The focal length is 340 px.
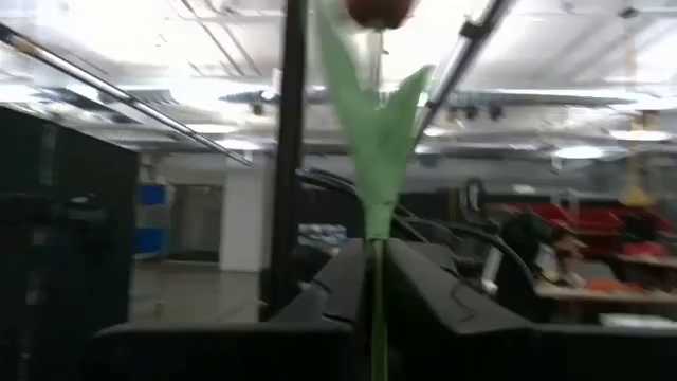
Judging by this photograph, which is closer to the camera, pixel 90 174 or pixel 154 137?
pixel 90 174

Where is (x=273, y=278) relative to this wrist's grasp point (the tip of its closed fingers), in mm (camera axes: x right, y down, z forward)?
(-108, 108, 388)

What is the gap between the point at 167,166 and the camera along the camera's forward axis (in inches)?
189.84

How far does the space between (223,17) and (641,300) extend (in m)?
4.100

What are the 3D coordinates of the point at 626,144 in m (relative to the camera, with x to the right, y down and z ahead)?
(3.655, -0.608, 4.322)

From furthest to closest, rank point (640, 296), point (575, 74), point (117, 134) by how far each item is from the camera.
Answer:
point (117, 134) → point (575, 74) → point (640, 296)

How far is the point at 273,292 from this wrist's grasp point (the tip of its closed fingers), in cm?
42.2

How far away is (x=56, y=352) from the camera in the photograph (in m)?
1.968

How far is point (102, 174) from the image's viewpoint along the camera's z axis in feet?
7.583

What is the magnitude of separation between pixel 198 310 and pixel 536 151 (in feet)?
15.285

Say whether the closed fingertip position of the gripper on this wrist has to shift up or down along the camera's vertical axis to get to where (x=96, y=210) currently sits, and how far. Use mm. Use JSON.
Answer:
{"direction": "down", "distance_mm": 101}

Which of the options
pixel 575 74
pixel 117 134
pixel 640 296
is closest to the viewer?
pixel 640 296

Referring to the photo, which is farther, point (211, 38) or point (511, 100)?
point (511, 100)

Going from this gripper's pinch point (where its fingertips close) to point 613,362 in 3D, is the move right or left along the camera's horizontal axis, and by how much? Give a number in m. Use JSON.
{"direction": "right", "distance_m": 0.018}

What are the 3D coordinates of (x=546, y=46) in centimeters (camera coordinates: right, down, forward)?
(189.1, -134.1, 311.1)

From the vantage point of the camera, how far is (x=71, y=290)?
2087mm

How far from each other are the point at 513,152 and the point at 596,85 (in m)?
1.176

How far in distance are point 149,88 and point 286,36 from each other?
3863 mm

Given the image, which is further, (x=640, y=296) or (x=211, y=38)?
(x=211, y=38)

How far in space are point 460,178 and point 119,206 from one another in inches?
150.50

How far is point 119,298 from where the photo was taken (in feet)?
7.960

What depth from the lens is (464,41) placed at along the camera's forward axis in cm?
199.3

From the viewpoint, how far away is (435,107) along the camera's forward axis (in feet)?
9.841

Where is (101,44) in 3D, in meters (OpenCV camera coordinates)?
(-2.305, -1.416, 3.257)

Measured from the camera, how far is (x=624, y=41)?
3.013 meters

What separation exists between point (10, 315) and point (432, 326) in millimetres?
2523

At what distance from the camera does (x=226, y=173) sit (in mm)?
4972
